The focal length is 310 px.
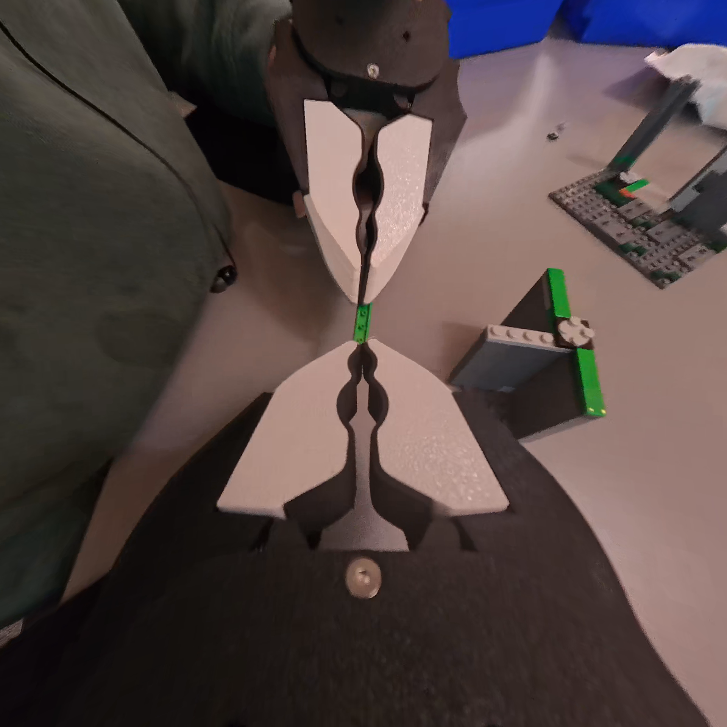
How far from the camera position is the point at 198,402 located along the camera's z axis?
0.633ft

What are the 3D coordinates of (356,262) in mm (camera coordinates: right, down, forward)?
(-4, -50, 150)

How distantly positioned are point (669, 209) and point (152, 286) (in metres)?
0.429

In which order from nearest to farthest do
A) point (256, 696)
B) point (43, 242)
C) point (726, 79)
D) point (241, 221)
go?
point (256, 696) < point (43, 242) < point (241, 221) < point (726, 79)

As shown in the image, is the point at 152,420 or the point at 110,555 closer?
the point at 110,555

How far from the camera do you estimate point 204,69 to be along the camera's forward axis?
0.241 meters

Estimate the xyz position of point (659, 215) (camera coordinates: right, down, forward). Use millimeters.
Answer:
(271, -136, 279)

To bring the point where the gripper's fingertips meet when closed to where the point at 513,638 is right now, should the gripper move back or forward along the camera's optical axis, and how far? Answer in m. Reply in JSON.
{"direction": "back", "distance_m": 0.101}

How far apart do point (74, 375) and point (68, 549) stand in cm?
10.2

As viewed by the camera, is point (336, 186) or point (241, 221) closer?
point (336, 186)

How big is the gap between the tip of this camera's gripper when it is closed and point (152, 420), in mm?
143

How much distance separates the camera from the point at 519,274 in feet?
0.819

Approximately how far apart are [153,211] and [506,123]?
37.5 cm

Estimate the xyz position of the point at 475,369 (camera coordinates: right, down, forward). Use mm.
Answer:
(66, 4, 179)

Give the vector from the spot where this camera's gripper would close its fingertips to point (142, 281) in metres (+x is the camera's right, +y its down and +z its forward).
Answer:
(-0.121, -0.036, 0.023)

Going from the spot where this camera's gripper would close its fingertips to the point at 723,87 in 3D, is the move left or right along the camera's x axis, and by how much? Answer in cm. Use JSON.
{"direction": "right", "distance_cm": 38.5}

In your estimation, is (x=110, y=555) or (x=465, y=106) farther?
(x=465, y=106)

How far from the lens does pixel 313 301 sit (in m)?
0.229

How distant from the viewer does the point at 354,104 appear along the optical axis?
0.154 m

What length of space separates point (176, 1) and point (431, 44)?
0.700ft

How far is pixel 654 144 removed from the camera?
13.28 inches

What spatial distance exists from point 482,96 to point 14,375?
0.493 m

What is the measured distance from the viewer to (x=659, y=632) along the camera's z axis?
15.4 cm

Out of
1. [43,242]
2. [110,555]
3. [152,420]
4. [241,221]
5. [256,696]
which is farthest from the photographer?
[241,221]

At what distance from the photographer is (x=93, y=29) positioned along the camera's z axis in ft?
0.505

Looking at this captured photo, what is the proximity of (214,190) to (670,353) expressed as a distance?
1.135ft

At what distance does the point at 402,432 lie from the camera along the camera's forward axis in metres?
0.082
